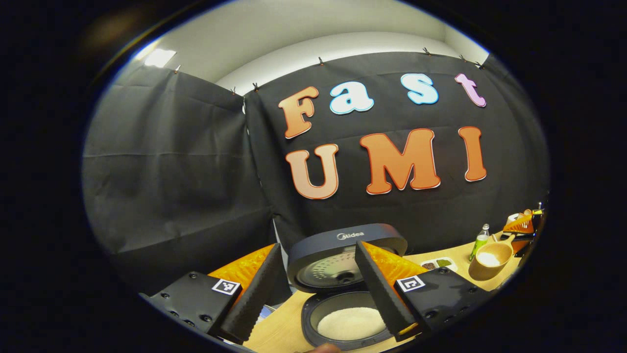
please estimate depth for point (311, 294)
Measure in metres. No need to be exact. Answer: 0.45
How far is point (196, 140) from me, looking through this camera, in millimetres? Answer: 627
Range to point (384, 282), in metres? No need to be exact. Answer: 0.07
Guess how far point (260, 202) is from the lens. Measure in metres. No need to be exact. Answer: 0.99
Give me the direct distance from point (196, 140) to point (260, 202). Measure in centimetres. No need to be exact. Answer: 60
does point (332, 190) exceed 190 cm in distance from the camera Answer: no
